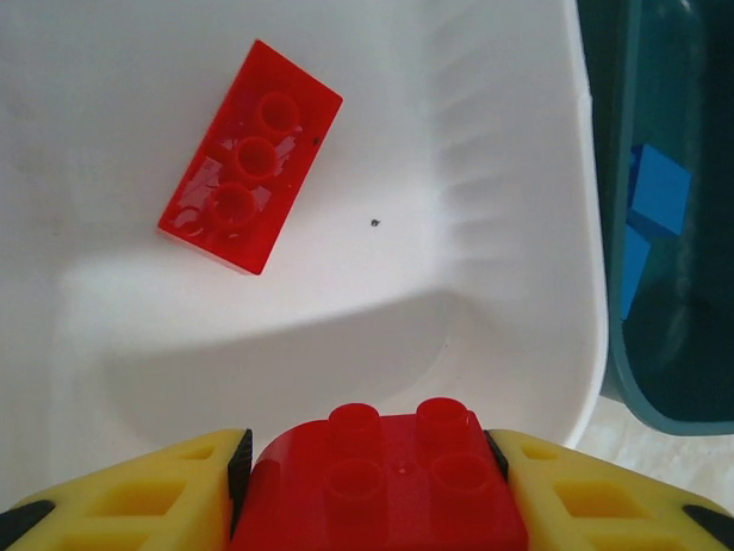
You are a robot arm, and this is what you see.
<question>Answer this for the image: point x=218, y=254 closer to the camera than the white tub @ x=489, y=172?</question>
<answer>yes</answer>
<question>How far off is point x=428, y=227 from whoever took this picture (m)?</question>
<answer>0.193 m</answer>
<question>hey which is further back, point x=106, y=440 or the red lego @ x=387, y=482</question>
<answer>point x=106, y=440</answer>
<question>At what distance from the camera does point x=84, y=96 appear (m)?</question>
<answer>0.135 m</answer>
